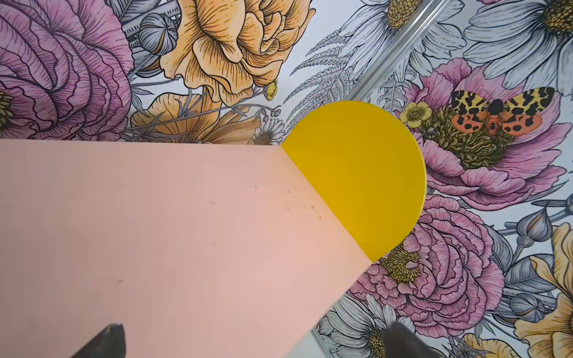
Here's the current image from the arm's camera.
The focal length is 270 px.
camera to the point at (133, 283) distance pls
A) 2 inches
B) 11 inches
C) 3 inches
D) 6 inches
D
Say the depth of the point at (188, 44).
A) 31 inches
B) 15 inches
B
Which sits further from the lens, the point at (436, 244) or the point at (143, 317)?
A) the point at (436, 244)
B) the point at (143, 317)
A
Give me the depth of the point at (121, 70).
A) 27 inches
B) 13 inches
B
